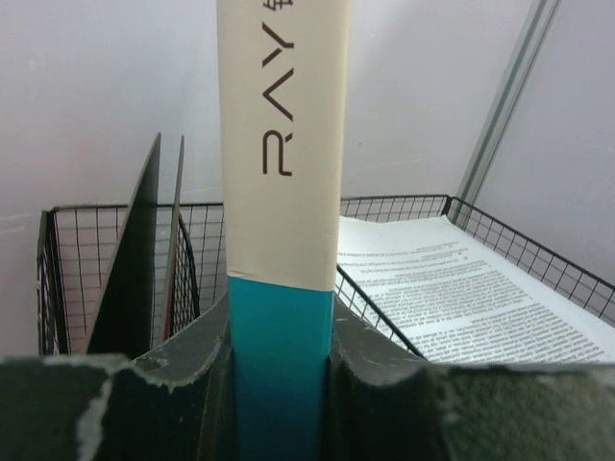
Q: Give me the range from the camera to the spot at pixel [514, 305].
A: 35.4 cm
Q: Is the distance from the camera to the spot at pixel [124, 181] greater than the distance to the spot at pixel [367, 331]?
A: yes
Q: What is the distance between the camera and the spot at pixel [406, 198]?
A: 44.5 cm
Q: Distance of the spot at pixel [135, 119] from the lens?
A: 32.3 cm
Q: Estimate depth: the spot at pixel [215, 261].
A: 42.1 cm
